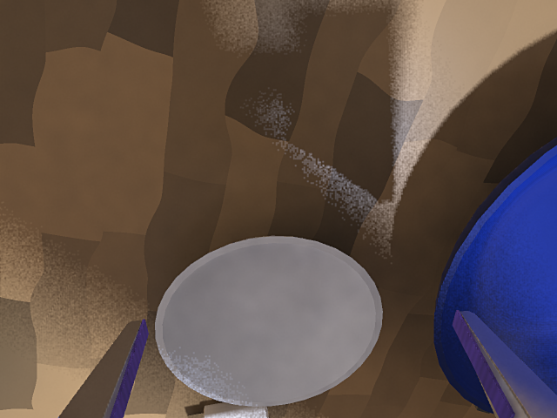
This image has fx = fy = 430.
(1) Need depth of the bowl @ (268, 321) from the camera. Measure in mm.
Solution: The estimated depth of the bowl @ (268, 321) from the camera is 201 mm.
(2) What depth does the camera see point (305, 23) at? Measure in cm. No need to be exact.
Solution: Point (305, 23) has a depth from the camera of 14 cm.
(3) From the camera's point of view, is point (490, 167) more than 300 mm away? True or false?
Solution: False.
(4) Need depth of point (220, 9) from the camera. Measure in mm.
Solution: Point (220, 9) appears at a camera distance of 139 mm.
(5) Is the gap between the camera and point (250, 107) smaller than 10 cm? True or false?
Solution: False.
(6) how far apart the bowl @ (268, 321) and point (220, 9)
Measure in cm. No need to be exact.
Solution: In the real scene, the bowl @ (268, 321) and point (220, 9) are separated by 13 cm, point to point.
